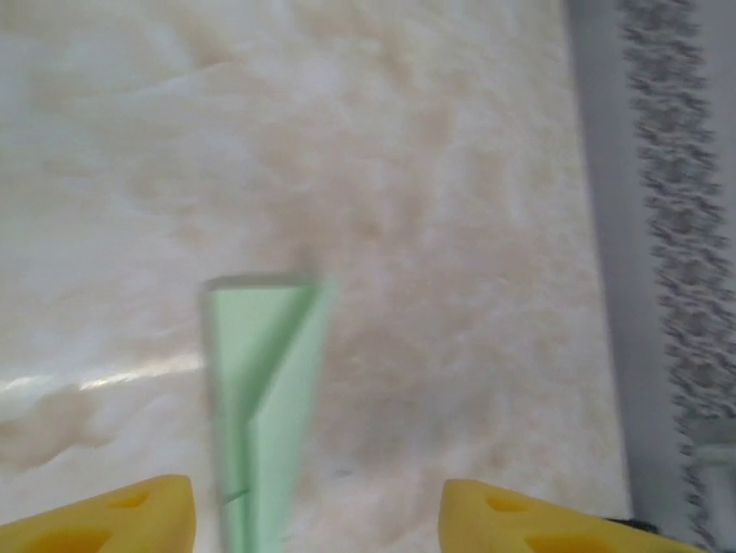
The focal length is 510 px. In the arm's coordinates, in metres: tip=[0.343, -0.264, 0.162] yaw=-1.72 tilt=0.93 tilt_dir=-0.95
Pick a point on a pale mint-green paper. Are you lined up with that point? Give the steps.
Pale mint-green paper: at (265, 323)
Going straight down, the gripper lands at: (59, 437)
Error right in the picture: about 0.097 m
Error up in the picture: about 0.053 m
Picture right, in the arm's axes = (cos(yaw), sin(yaw)) = (cos(-1.72), sin(-1.72)) = (-0.149, -0.989)
Picture up, in the arm's axes = (-sin(yaw), cos(yaw)) = (0.989, -0.149)
Move = error right * picture right + error up * picture up = 0.097 * (-0.149, -0.989) + 0.053 * (0.989, -0.149) = (0.038, -0.104) m
Target = tip + move = (0.343, -0.264) + (0.038, -0.104) = (0.381, -0.368) m
Length of the move = sqrt(0.038^2 + (-0.104)^2) = 0.111 m
Lined up (within 0.02 m)? 0.111 >= 0.02, so no
